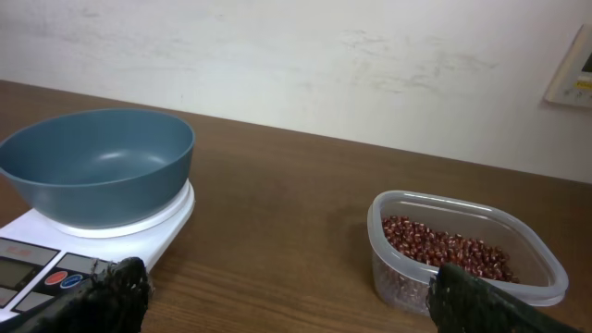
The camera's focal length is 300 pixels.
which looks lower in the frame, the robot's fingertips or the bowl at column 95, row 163 the robot's fingertips
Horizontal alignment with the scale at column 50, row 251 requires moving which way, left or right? left
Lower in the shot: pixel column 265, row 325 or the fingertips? pixel column 265, row 325
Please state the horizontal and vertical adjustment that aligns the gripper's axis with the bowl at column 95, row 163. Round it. left by 24 cm, then down by 7 cm
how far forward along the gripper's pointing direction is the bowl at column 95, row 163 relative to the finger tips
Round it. 25 cm
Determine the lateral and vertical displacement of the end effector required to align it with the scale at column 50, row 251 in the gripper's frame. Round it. left by 22 cm, then down by 11 cm
